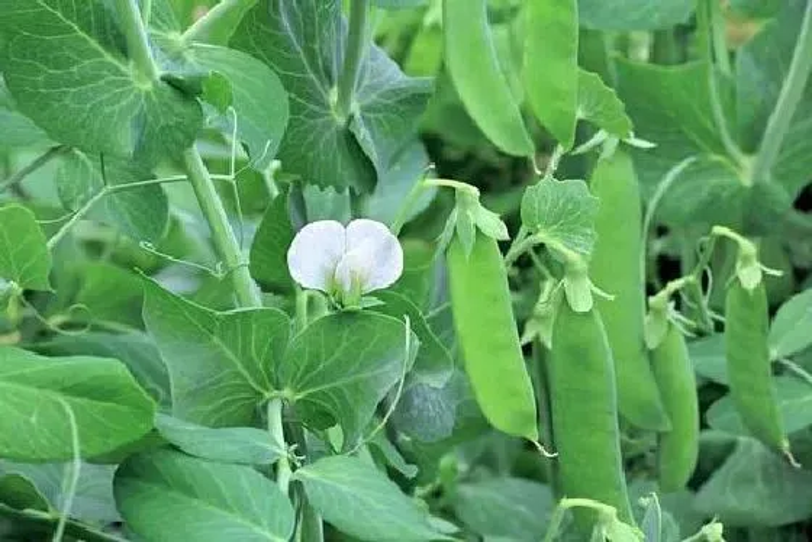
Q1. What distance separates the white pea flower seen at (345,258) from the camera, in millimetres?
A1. Roughly 582 millimetres from the viewpoint.

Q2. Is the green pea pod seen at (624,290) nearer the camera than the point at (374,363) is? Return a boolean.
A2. False

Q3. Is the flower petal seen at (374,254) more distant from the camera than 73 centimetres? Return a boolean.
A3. False

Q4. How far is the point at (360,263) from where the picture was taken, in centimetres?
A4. It's roughly 58.2 centimetres from the lens.

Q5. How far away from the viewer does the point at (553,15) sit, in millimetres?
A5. 630 millimetres from the camera.

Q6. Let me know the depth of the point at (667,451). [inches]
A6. The depth is 27.9 inches.

